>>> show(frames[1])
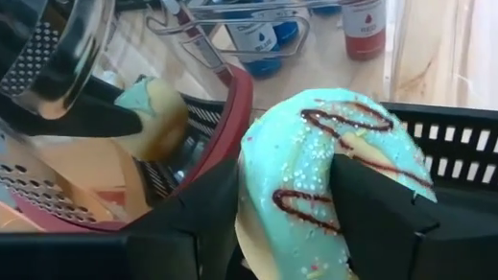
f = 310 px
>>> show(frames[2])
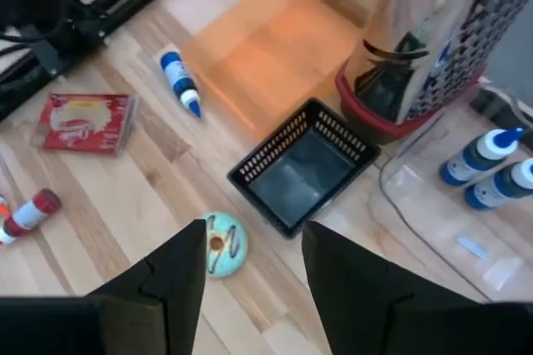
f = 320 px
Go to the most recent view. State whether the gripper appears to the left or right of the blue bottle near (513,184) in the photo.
left
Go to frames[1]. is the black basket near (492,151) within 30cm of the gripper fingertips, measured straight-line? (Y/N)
Y
